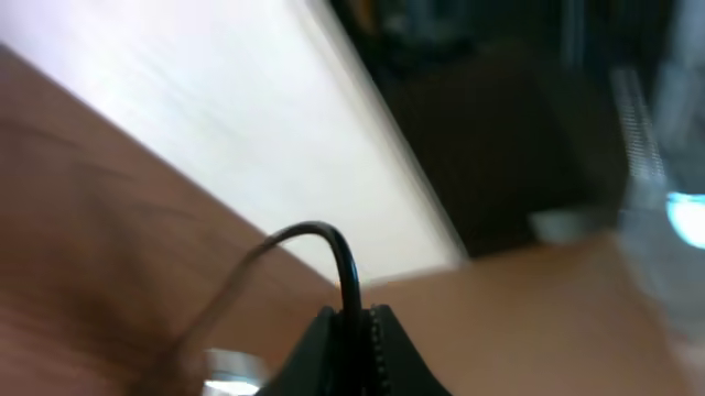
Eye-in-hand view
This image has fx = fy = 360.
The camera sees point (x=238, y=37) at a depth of 452 millimetres.
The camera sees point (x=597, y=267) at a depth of 829 millimetres.
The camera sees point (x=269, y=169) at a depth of 647 millimetres.
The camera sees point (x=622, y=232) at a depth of 844 millimetres.
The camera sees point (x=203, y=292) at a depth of 612 millimetres.
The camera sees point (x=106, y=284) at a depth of 474 millimetres.
